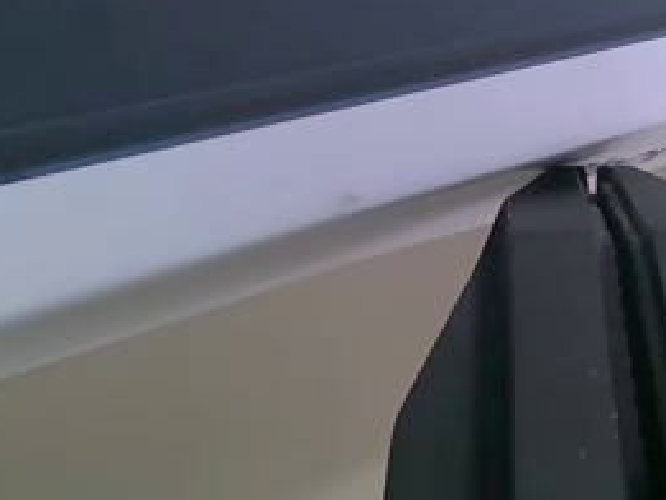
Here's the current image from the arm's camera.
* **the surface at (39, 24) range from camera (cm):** 8.3
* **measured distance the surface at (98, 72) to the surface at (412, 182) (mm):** 27
